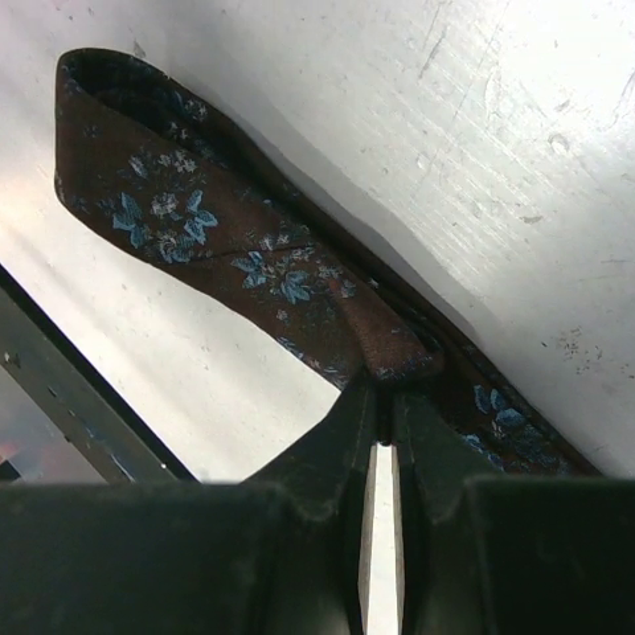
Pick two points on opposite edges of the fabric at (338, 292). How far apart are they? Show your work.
Real size ≈ 14.7 cm
Edges: (57, 105), (577, 452)
Size in the image = √((577 − 57)² + (452 − 105)²) = 625 px
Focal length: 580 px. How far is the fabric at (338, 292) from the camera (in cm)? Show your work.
Depth = focal length × real size / size in the image = 580 × 14.7 / 625 = 13.6 cm
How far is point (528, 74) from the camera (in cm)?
9.8
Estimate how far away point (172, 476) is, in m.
0.35
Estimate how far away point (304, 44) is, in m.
0.12
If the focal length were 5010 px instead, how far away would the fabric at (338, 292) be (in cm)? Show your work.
Depth = focal length × real size / size in the image = 5010 × 14.7 / 625 = 117.8 cm
